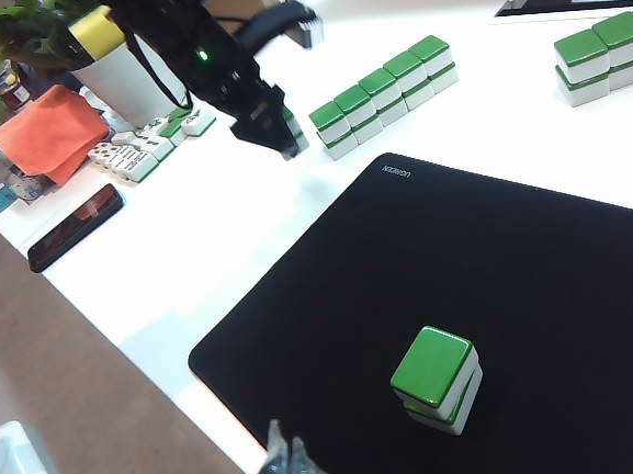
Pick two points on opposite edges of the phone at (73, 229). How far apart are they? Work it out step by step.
Real size ≈ 15.5 cm
Opposite edges: (30, 265), (118, 193)
Apparent size = √((118 − 30)² + (265 − 193)²) = 114 px
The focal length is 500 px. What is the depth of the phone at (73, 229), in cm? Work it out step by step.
Distance = focal length × real size ÷ apparent size = 500 × 15.5 ÷ 114 = 68.0 cm
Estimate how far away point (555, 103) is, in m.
0.462
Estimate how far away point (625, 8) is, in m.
0.509
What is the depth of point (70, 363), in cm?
184.8
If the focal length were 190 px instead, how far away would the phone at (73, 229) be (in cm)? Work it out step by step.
Distance = focal length × real size ÷ apparent size = 190 × 15.5 ÷ 114 = 25.8 cm
